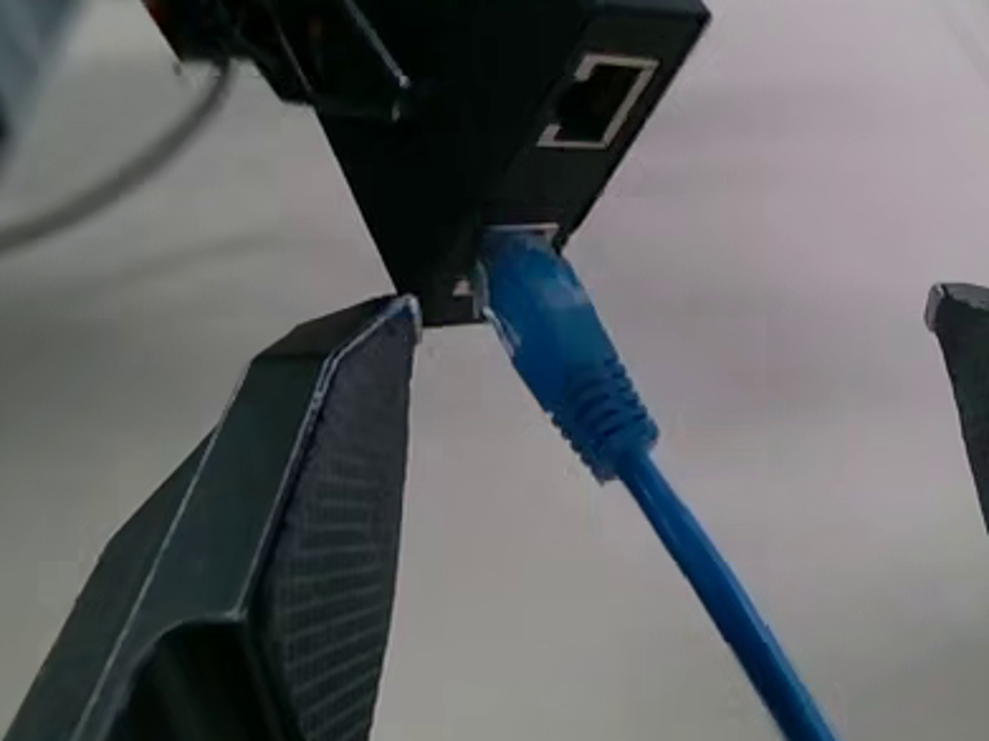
**Question:** Please report the distance between the lens and the port located at (590,115). Tell me briefly.
**Answer:** Roughly 12.2 cm.

**Question:** How big is the port located at (590,115) along its longest side? Tell me briefly.
**Answer:** It's 1.4 cm long.

